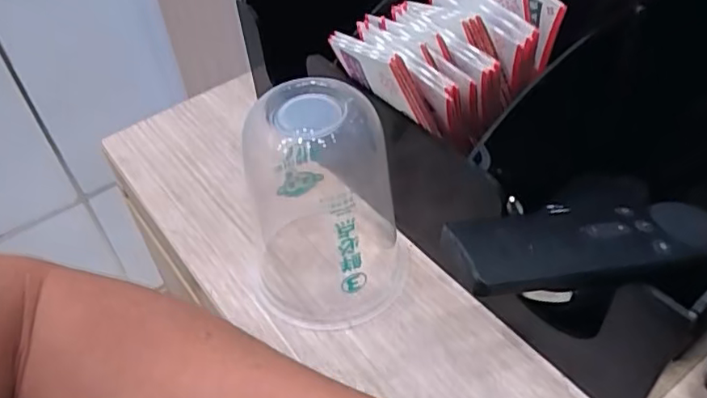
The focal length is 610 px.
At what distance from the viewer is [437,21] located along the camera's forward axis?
294 mm

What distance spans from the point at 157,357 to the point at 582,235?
176 millimetres

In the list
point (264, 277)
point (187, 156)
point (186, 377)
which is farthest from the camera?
point (187, 156)

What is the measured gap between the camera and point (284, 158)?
12.02 inches

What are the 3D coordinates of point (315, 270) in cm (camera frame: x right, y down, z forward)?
(-2.2, 4.0, 34.0)

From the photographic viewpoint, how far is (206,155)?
0.415 m

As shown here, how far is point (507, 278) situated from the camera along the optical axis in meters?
0.223

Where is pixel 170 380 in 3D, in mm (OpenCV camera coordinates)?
(-71, 70, 230)

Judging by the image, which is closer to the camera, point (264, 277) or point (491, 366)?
point (491, 366)

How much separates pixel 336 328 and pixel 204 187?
0.145m

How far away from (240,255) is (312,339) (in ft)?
0.236

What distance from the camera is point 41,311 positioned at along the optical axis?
0.246 meters

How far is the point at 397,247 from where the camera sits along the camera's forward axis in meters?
0.343

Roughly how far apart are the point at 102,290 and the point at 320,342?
0.110 meters

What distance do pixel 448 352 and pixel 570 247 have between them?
8.8 cm

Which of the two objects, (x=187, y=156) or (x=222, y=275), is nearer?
(x=222, y=275)

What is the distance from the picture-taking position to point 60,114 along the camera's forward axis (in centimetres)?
160.0

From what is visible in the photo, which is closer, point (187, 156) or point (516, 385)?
point (516, 385)

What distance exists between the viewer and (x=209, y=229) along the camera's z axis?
36.8cm

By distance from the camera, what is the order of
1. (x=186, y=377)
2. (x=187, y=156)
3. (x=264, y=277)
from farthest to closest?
(x=187, y=156)
(x=264, y=277)
(x=186, y=377)

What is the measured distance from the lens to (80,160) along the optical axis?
1.669 metres

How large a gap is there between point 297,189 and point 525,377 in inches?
6.07

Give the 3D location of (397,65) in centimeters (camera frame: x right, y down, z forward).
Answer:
(1.9, -5.8, 26.4)
